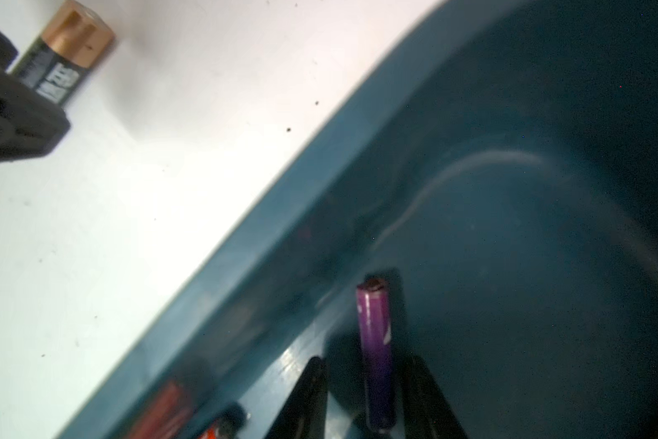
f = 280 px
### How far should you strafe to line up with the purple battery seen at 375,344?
0.005 m right

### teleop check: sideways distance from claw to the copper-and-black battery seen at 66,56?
0.099 m left

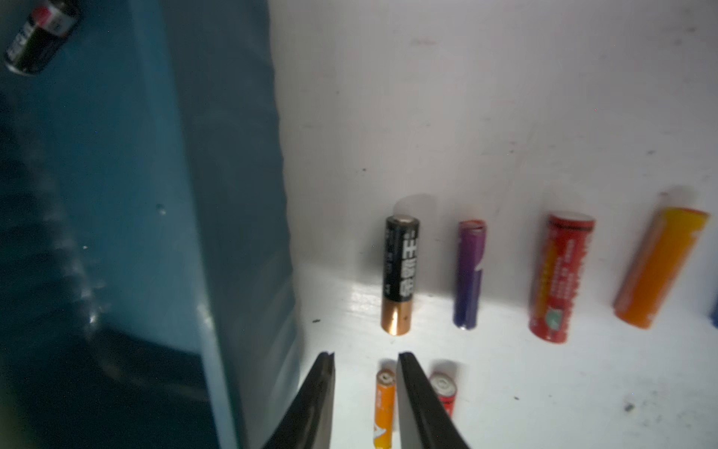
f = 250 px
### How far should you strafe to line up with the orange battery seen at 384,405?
0.012 m right

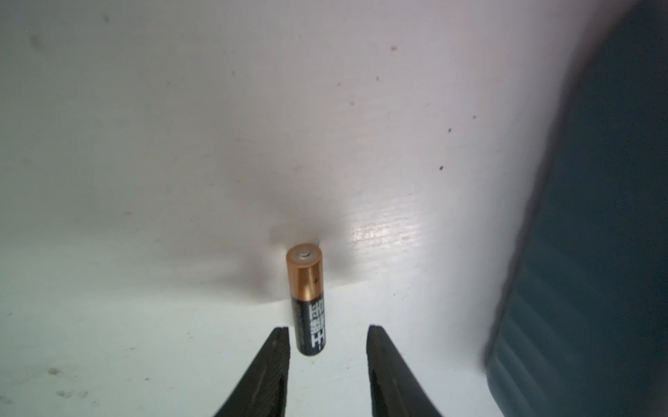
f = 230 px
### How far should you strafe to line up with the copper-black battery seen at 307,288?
0.009 m left

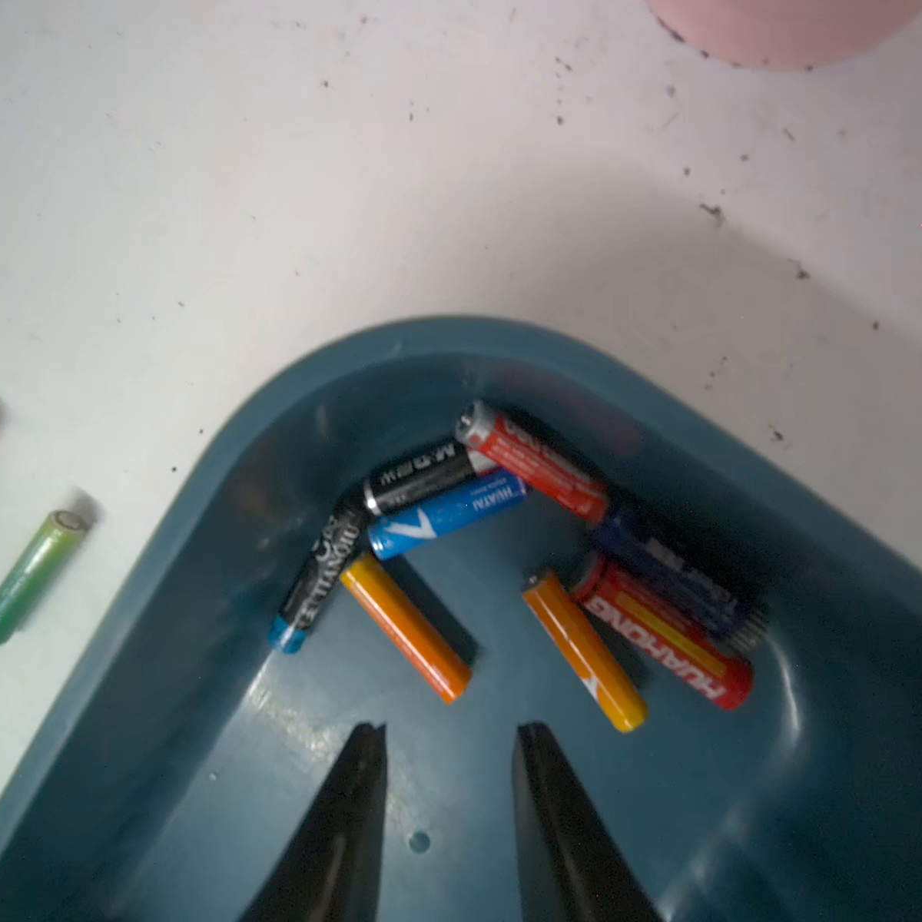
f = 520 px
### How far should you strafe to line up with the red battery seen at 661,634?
0.055 m right

